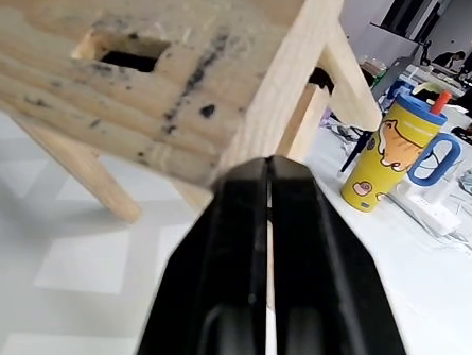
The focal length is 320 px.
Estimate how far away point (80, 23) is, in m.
0.121
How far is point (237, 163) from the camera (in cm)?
8.9
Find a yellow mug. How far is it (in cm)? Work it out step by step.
Pixel: (385, 163)
Edges: (374, 207), (435, 115)
Size in pixels = √((435 − 374)² + (207 − 115)²) = 110 px
True size ≈ 18.8 cm
Distance from the camera = focal length × true size / size in pixels = 320 × 18.8 / 110 = 54.7 cm
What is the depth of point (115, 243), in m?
0.317
